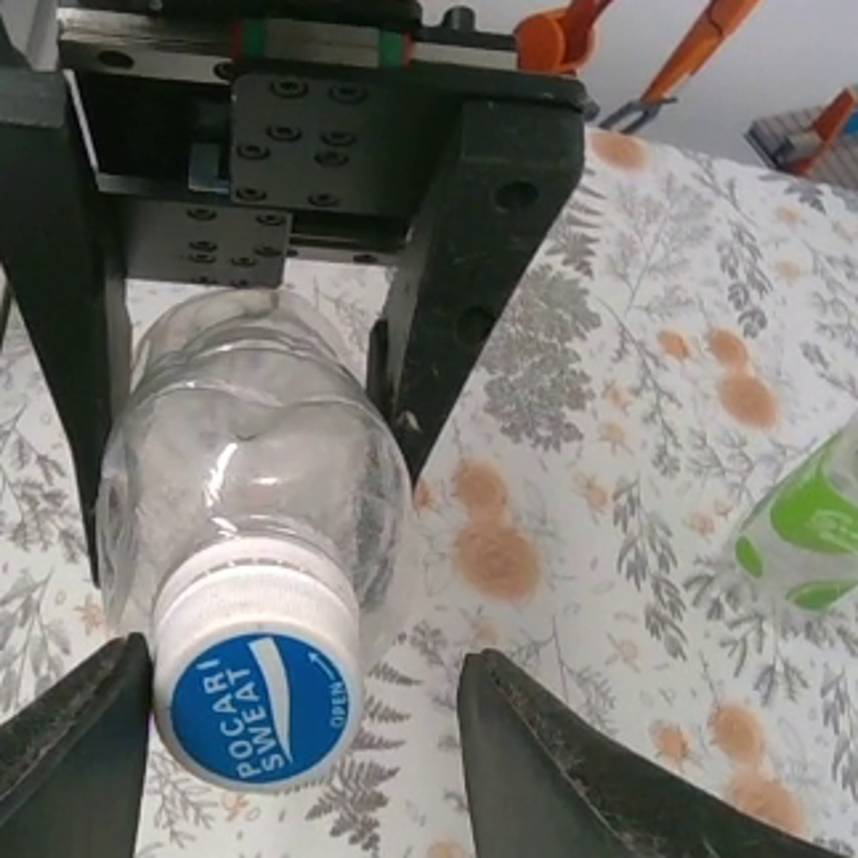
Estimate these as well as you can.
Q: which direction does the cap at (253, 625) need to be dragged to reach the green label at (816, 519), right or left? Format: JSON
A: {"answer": "right"}
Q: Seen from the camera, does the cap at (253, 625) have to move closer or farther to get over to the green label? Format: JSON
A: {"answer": "farther"}
